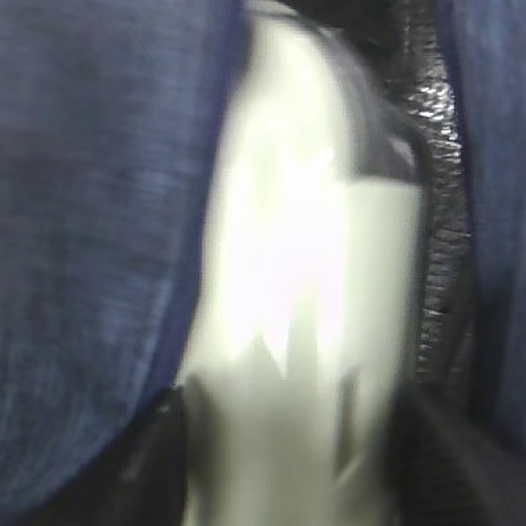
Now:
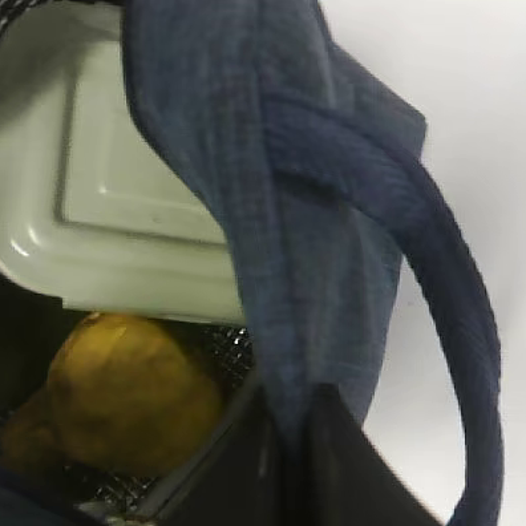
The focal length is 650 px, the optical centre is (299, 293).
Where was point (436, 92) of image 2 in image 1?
out of view
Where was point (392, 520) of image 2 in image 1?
on the gripper
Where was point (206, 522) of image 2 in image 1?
on the gripper
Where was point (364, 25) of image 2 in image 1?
out of view
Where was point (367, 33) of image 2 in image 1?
out of view
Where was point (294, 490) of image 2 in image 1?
on the gripper
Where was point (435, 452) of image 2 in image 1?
out of view
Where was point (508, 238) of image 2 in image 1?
out of view
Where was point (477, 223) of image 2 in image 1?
out of view
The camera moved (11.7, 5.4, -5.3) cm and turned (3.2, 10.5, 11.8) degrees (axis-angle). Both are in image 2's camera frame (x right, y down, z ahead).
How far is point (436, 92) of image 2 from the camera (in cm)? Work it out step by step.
Same point in image 1: out of view, so can't triangulate
Depth ≈ 32.6 cm
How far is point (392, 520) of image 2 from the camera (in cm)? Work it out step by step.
Same point in image 1: it moves with the camera, so can't triangulate
Depth ≈ 7.6 cm
